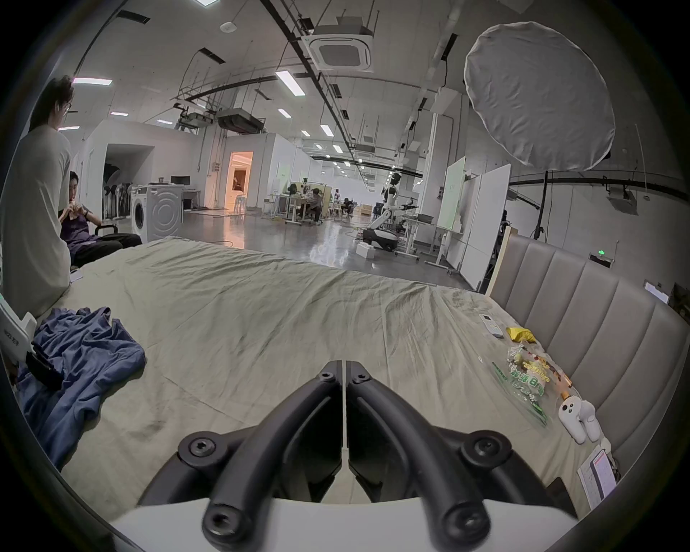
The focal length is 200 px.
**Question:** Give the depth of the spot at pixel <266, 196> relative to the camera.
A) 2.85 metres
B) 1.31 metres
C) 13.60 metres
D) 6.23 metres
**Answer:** D

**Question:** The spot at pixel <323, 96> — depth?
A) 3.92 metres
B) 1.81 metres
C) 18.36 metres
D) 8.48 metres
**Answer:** A

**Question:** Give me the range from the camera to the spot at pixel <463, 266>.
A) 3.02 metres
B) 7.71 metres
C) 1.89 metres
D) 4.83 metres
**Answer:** A

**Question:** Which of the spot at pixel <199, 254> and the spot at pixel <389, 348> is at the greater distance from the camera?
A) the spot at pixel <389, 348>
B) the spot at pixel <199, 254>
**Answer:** B

